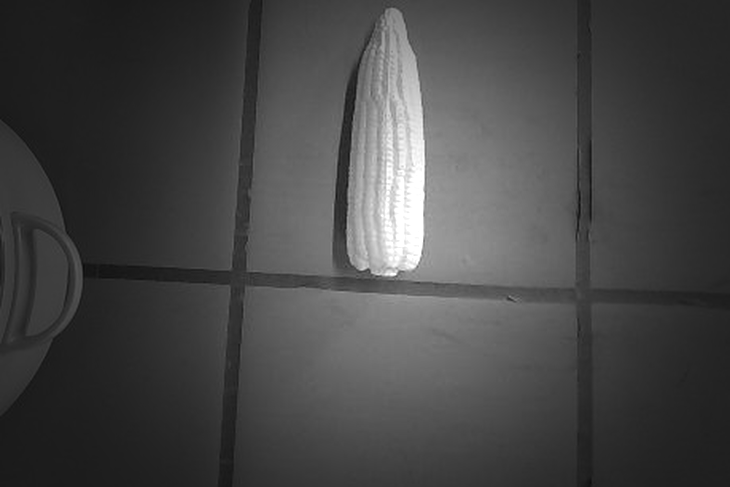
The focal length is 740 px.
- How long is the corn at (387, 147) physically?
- 7 in
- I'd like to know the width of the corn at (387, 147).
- 2 in
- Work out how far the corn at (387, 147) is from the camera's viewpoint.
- 19 in
